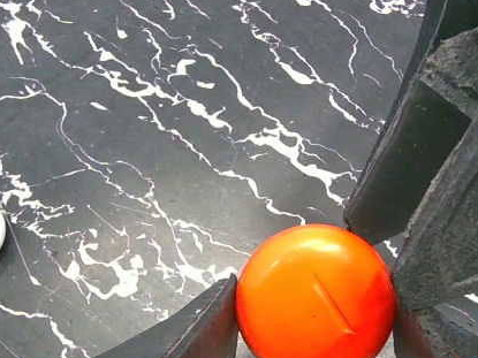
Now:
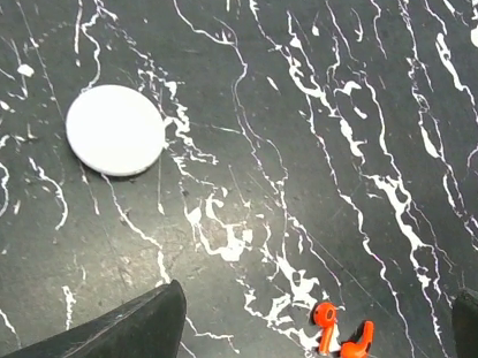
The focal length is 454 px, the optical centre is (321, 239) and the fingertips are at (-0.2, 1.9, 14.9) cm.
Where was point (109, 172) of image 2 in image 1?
out of view
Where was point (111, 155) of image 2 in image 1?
out of view
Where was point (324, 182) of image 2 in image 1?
[196, 170]
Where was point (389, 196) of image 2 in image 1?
[275, 147]
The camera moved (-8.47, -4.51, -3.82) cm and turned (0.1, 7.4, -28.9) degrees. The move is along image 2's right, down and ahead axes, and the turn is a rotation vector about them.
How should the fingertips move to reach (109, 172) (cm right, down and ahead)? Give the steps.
In image 1: out of view, so can't triangulate
Estimated depth ≈ 24.0 cm
Right of the camera = (x - centre x) · depth / focal length = (109 - 321) · 24.0 / 454 = -11.2 cm
Down from the camera = (y - centre y) · depth / focal length = (172 - 239) · 24.0 / 454 = -3.5 cm
Offset = (right, down, depth) - fingertips = (-11.2, -3.5, 24.0) - (-0.2, 1.9, 14.9) = (-11.0, -5.4, 9.1) cm
If I closed now, would that point be between the fingertips? no
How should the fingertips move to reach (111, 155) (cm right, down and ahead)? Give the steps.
In image 1: out of view, so can't triangulate
Estimated depth ≈ 23.9 cm
Right of the camera = (x - centre x) · depth / focal length = (111 - 321) · 23.9 / 454 = -11.1 cm
Down from the camera = (y - centre y) · depth / focal length = (155 - 239) · 23.9 / 454 = -4.4 cm
Offset = (right, down, depth) - fingertips = (-11.1, -4.4, 23.9) - (-0.2, 1.9, 14.9) = (-10.9, -6.3, 9.0) cm
If I closed now, would that point be between the fingertips? no
